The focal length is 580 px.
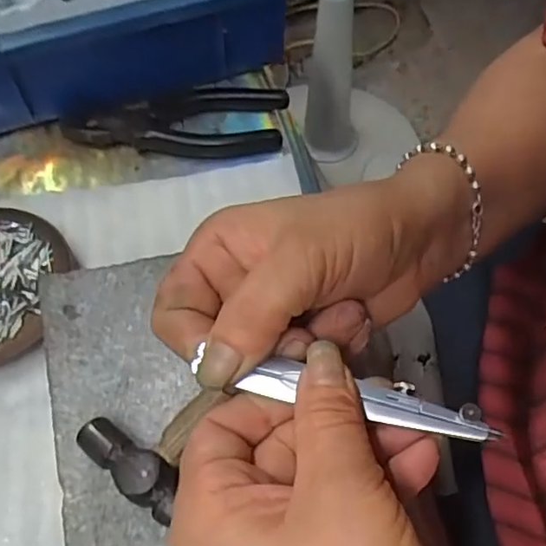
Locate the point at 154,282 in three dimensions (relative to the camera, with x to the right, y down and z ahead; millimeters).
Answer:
(-66, 7, 331)

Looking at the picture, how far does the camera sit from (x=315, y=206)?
223mm

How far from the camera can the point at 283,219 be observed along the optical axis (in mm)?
220

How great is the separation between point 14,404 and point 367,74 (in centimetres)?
121.0

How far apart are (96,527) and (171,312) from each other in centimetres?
11.9

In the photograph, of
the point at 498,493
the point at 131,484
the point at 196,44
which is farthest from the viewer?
the point at 196,44

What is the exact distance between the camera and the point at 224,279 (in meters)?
0.223

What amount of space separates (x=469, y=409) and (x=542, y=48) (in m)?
0.241

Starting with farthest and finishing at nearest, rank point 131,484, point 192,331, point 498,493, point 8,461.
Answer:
1. point 498,493
2. point 8,461
3. point 131,484
4. point 192,331

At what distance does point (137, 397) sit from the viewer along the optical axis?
293 millimetres

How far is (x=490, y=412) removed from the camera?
39.5cm

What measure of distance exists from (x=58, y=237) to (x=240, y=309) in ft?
0.833

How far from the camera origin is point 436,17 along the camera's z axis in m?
1.384

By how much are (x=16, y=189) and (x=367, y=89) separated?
1.001 metres

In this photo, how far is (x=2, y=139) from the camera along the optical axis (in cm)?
47.1

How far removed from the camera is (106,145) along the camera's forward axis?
0.465 m

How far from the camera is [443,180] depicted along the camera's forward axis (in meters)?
0.248

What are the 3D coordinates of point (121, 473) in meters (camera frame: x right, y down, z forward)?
(-0.068, 0.091, 0.254)

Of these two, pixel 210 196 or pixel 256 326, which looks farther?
pixel 210 196

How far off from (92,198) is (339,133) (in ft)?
2.701

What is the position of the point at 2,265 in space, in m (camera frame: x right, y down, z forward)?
(-0.180, -0.003, 0.402)

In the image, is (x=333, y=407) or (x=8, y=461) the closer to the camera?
(x=333, y=407)

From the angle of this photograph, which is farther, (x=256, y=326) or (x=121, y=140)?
(x=121, y=140)
